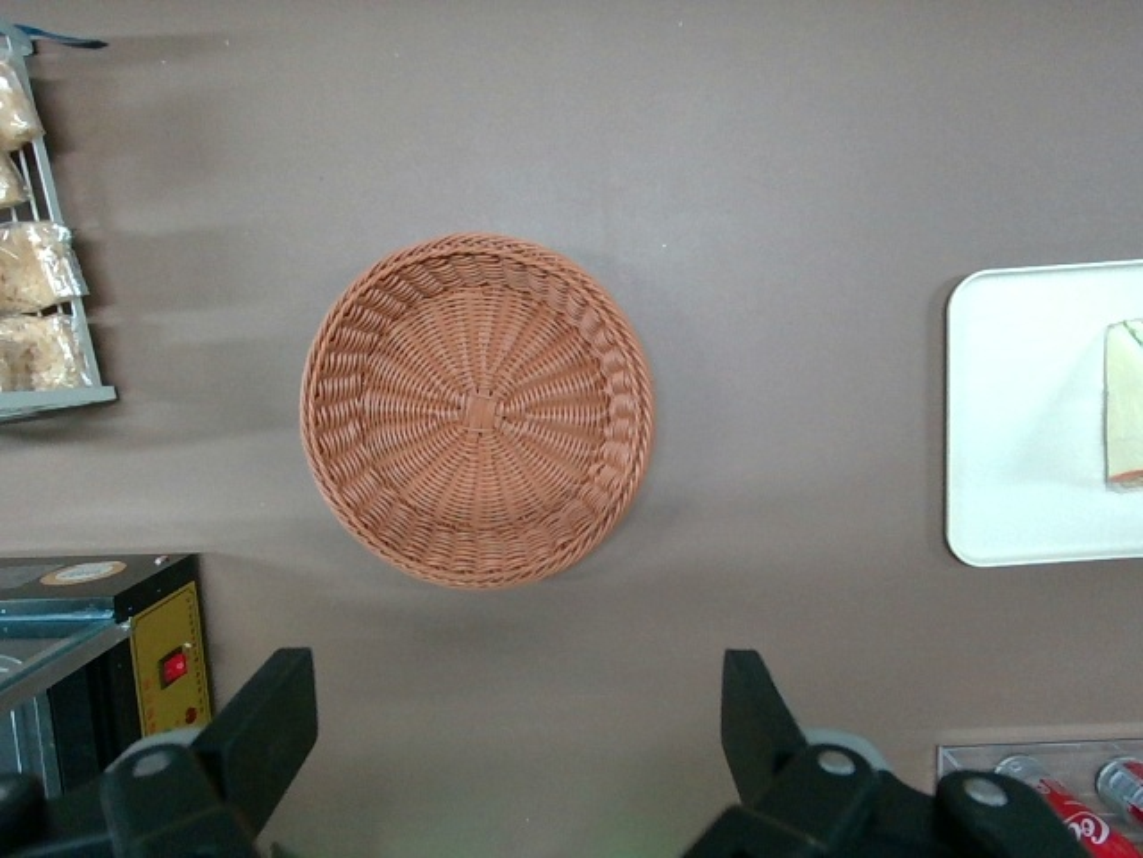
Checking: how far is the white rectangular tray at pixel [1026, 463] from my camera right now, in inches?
24.3
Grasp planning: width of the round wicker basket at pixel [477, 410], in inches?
11.4
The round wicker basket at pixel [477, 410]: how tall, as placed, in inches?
2.1
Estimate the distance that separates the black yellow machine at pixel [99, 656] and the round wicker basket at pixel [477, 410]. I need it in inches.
13.6
